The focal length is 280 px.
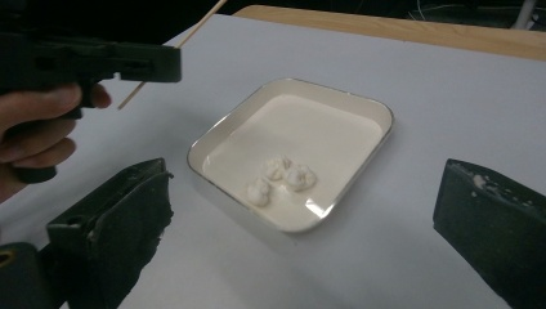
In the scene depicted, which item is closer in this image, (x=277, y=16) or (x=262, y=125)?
(x=262, y=125)

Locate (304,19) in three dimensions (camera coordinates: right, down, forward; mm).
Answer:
(58, -242, 502)

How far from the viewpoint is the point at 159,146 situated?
31.4cm

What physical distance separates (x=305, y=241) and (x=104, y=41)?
192 mm

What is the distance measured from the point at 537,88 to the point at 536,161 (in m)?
0.09

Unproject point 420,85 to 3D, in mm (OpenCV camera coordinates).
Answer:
(150, -70, 283)

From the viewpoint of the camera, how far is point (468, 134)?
0.23 m

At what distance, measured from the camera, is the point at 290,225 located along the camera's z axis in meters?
0.21

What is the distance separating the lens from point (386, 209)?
0.659 ft

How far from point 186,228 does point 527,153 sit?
267 mm

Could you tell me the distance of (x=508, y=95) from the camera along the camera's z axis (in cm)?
24.8

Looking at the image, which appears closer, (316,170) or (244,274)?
(244,274)

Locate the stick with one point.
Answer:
(198, 25)

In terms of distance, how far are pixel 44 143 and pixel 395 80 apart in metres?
0.32

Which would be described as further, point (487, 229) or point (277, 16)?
point (277, 16)

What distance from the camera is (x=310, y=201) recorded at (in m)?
0.22

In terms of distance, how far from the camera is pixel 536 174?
0.19m

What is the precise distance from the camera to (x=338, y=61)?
0.35 meters
